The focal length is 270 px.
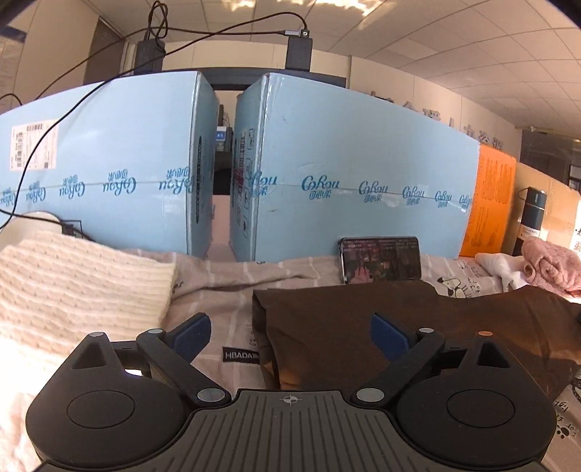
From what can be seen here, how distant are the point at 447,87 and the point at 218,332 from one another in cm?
536.2

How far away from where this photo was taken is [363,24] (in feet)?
7.48

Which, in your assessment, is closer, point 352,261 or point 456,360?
point 456,360

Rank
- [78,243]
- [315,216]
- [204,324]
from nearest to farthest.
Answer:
[204,324] < [78,243] < [315,216]

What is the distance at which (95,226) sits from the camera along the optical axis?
303 millimetres

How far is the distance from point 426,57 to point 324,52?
155.4 centimetres

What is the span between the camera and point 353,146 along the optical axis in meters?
0.34

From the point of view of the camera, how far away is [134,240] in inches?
12.43

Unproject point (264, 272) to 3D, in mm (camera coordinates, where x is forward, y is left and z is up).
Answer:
(324, 32, -27)

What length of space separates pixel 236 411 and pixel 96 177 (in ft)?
1.18

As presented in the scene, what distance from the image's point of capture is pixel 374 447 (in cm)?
4.2

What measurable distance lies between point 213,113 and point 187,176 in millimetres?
152

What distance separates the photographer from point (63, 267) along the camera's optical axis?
0.21 meters

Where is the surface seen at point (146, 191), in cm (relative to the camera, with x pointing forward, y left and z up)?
(29.9, 18.1, 7.2)

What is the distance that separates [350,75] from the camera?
11.551ft

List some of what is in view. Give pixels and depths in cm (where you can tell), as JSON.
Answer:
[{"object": "dark brown garment", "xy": [363, 320]}, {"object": "phone", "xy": [381, 258], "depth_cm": 40.0}, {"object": "folded cream knit sweater", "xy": [73, 283], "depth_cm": 20.7}]

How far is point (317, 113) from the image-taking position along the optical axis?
1.010ft

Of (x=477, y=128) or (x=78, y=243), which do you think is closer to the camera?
(x=78, y=243)
